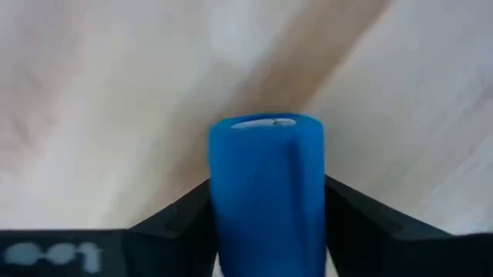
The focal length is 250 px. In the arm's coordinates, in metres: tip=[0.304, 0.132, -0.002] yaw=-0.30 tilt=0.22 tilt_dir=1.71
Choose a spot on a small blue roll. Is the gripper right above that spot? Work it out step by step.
Small blue roll: at (266, 188)
Spot straight below the gripper: (271, 184)
Error right in the picture ≈ -0.001 m
Error up in the picture ≈ 0.010 m
Picture right, in the arm's axes = (cos(yaw), sin(yaw)) = (cos(-0.30), sin(-0.30)) = (0.955, -0.296)
Picture up, in the arm's axes = (-sin(yaw), cos(yaw)) = (0.296, 0.955)
Move = error right × picture right + error up × picture up = -0.001 × (0.955, -0.296) + 0.010 × (0.296, 0.955) = (0.002, 0.010) m
New position = tip + move = (0.304, 0.132) + (0.002, 0.010) = (0.306, 0.142) m
Distance to move = √(0.002² + 0.010²) = 0.010 m
Lined up (within 0.02 m)? 0.010 < 0.02, so yes
